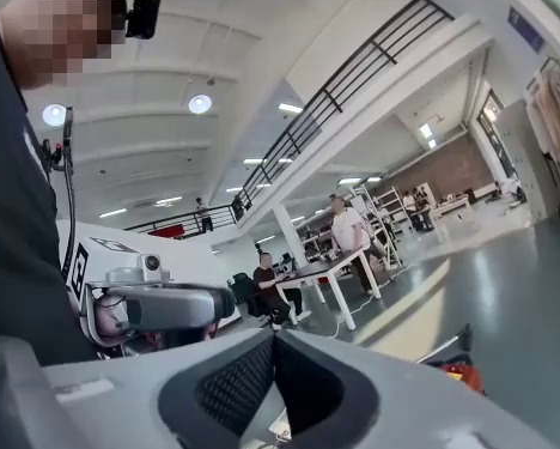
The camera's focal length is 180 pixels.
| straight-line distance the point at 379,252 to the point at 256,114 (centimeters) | 460 |
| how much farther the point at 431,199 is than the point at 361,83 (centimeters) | 257 |
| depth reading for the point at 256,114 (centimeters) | 465 |
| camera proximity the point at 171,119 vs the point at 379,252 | point at 379,252 |
